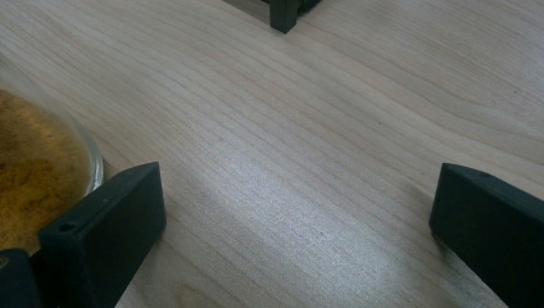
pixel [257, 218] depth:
9.9 cm
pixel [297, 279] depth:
8.9 cm
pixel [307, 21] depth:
14.8 cm
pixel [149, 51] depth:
13.8 cm
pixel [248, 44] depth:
14.0 cm
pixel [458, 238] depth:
7.4 cm
